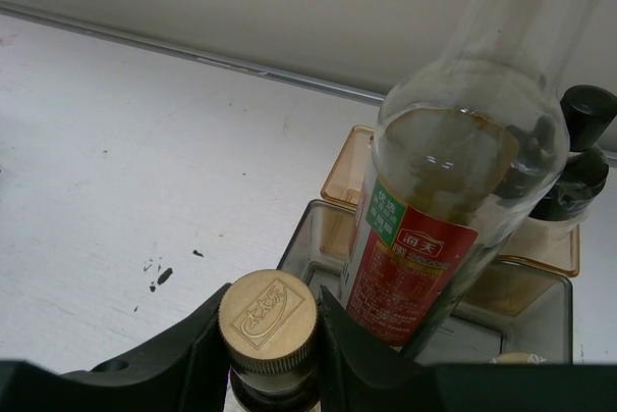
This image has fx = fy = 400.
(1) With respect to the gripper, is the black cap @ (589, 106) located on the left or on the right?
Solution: Right
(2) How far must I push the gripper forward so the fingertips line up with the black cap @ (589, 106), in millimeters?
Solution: ~93 mm
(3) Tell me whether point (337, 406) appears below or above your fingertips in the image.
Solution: Below
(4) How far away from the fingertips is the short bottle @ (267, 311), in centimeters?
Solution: ~4.0 cm
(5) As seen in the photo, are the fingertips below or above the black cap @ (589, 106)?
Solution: Below
